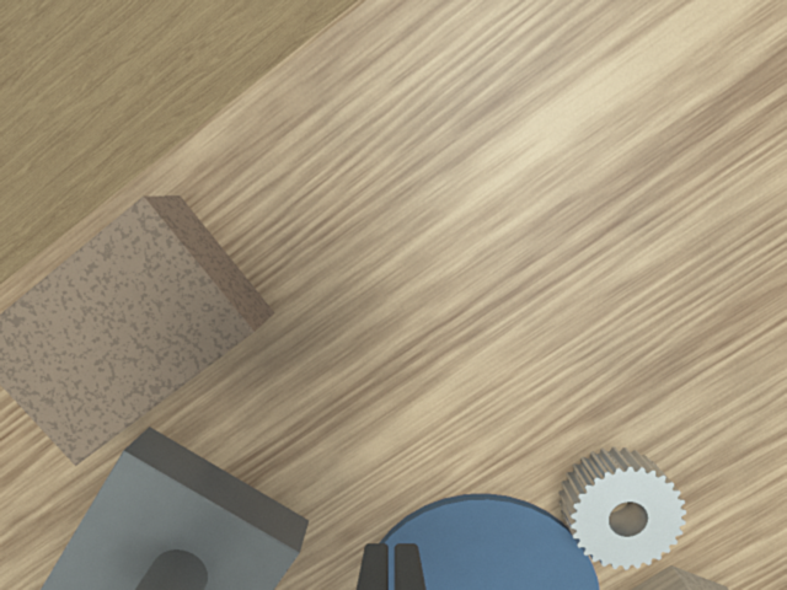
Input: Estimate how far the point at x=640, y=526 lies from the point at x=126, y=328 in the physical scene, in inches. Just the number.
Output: 6.7
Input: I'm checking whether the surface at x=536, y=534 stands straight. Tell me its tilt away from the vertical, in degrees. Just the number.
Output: 90
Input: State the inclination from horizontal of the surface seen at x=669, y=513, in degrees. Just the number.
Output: 0
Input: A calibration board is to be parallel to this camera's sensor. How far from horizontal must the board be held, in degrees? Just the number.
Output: 11
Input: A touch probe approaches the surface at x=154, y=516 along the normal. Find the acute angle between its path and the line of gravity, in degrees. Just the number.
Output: 0
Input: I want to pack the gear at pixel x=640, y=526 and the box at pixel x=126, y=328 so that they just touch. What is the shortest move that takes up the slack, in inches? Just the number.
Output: 4.5
